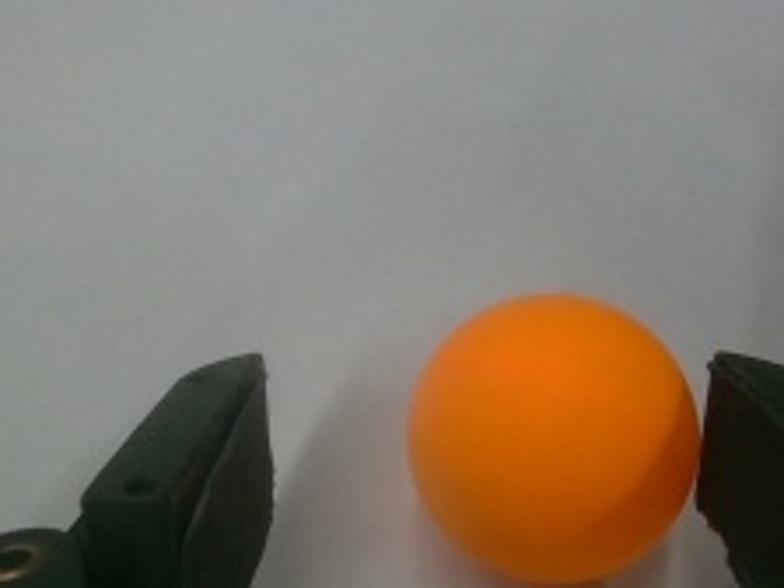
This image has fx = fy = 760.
> how wide the orange ball at <551, 407> is?
A: 56 millimetres
B: 96 millimetres
C: 33 millimetres
C
